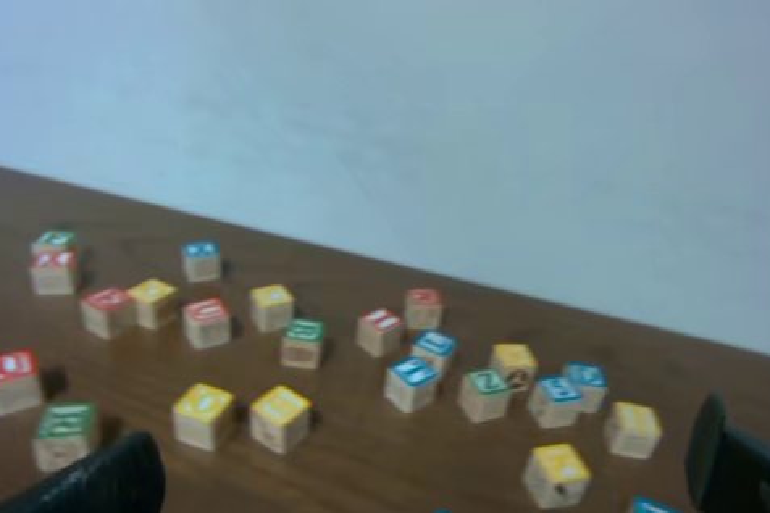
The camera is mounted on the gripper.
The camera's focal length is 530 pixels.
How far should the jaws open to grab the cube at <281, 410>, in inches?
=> I'd put it at 1.8 inches.
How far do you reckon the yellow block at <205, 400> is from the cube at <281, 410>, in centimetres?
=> 5.3 centimetres
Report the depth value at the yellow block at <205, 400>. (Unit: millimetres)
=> I'd say 365 millimetres.
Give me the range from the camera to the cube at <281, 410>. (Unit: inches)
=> Around 14.5 inches.
